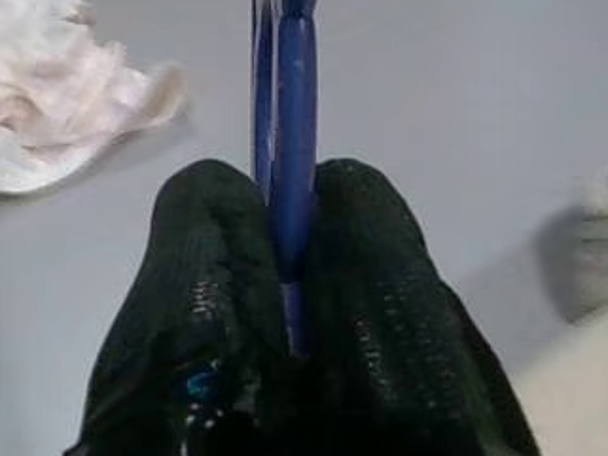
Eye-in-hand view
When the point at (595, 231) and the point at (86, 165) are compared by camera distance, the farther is the point at (86, 165).
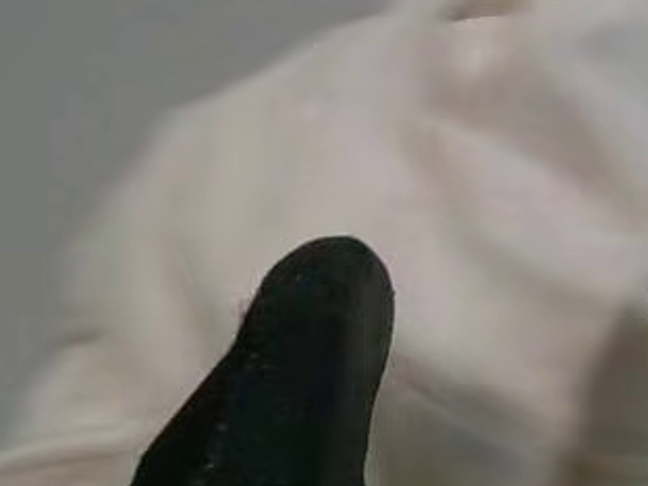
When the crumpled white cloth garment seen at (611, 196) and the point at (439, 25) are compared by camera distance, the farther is the point at (439, 25).
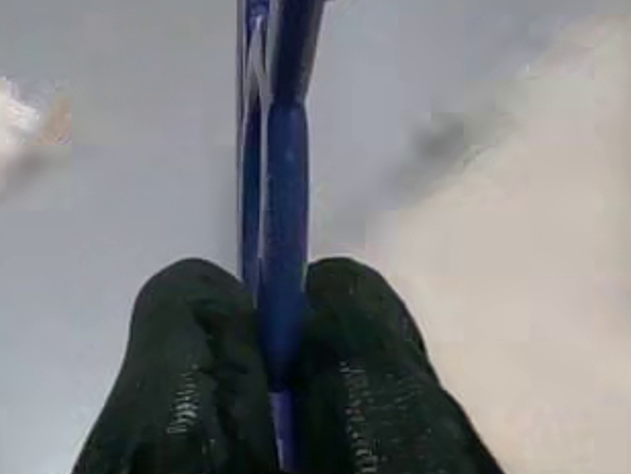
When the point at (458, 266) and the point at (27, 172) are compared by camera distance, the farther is the point at (27, 172).
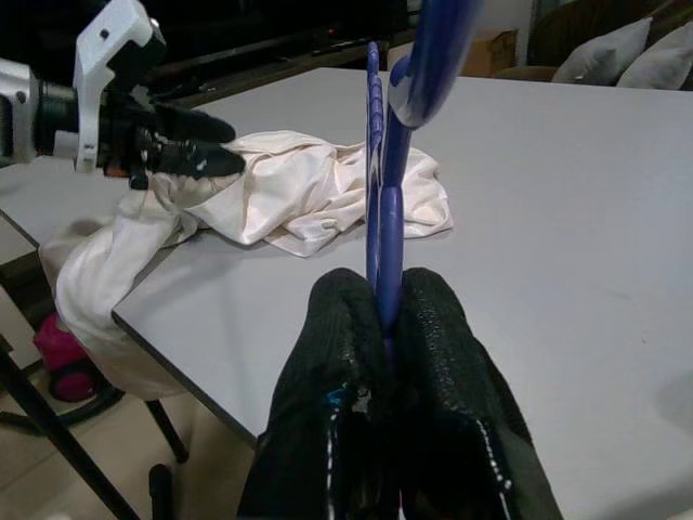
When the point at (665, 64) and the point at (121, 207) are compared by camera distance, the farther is the point at (665, 64).
